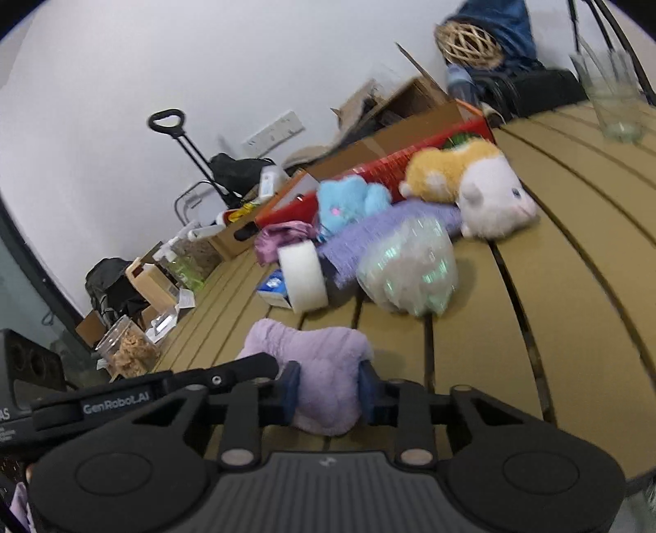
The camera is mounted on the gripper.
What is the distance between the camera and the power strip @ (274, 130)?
103.3 centimeters
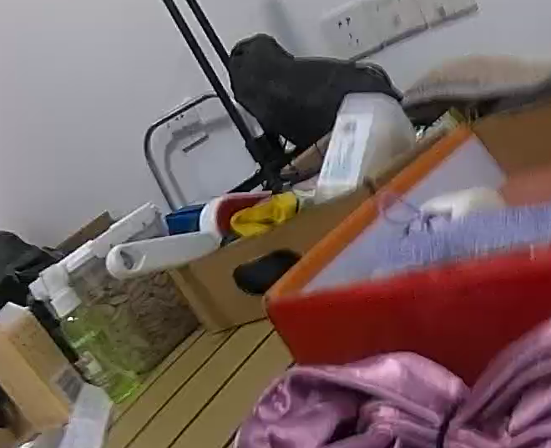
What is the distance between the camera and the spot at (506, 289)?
17.0 centimeters
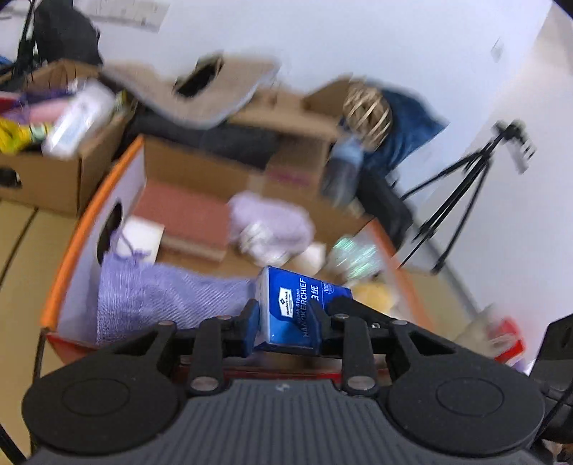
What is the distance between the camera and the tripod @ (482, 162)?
74.2 centimeters
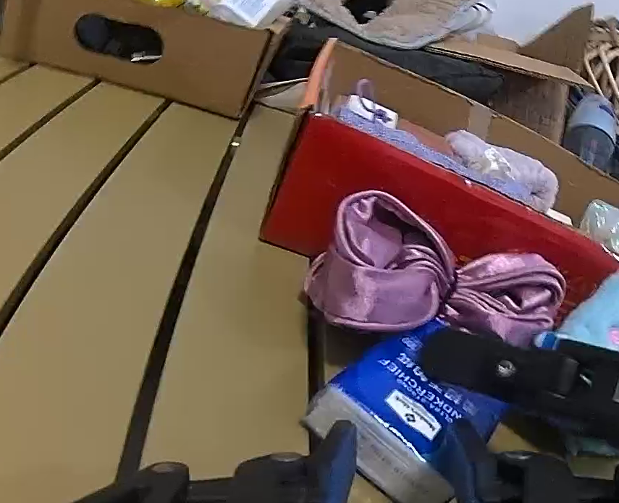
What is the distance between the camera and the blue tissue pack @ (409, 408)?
16.2 centimeters
